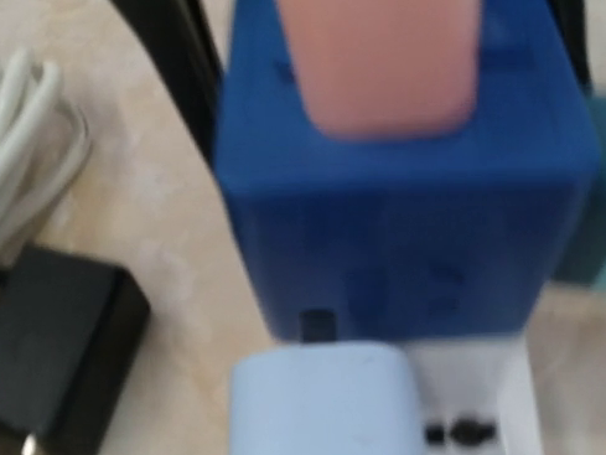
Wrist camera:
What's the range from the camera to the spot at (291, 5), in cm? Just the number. 7.3
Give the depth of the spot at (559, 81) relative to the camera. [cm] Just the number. 9.1
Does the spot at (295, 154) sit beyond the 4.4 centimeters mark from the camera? yes
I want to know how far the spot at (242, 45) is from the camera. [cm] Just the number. 10.0
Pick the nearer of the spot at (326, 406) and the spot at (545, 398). spot at (326, 406)
